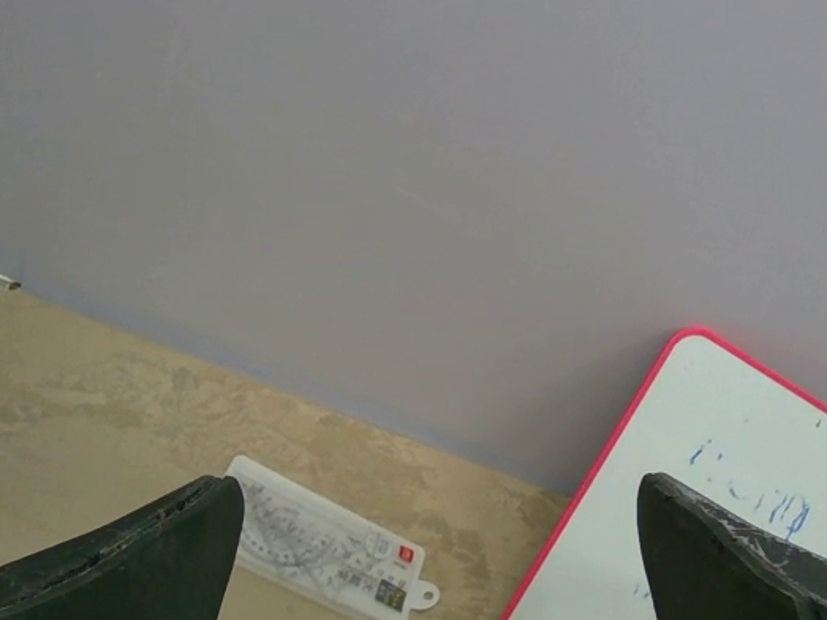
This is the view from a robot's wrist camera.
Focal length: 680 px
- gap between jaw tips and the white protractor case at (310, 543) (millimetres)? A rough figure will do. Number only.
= 408
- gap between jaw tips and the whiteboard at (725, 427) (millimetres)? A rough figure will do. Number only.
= 433
